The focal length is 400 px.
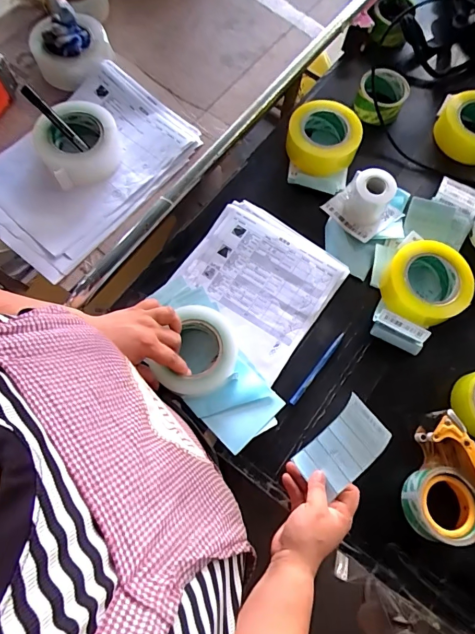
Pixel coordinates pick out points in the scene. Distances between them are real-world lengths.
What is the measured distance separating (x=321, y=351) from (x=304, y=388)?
6.2cm

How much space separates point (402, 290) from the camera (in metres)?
0.606

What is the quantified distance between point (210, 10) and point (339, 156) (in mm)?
371

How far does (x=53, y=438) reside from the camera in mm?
264

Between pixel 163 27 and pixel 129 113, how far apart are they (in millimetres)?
200

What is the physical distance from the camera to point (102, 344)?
37.0 centimetres

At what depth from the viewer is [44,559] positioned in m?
0.210

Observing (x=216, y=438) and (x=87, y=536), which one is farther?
(x=216, y=438)

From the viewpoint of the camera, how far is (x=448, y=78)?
0.800 meters

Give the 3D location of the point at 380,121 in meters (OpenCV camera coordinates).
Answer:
(0.267, -0.366, 0.753)

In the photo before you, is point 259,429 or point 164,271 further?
point 164,271

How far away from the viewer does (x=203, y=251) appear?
645 mm

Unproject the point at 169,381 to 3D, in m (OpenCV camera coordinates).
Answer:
(-0.090, 0.085, 0.534)

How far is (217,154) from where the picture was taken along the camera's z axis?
2.049 ft

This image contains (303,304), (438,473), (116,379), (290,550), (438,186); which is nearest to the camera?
(116,379)

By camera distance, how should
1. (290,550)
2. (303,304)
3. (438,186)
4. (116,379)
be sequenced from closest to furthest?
(116,379), (290,550), (303,304), (438,186)

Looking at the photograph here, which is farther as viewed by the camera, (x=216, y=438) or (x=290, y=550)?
(x=216, y=438)

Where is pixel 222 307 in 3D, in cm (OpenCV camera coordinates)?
(-2.4, -1.5, 62.5)

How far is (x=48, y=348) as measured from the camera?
32.0 centimetres

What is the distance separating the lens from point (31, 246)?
597 mm

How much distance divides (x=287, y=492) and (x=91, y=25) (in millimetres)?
787

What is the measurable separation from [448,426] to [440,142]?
50.5cm

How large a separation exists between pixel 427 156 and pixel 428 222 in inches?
5.18
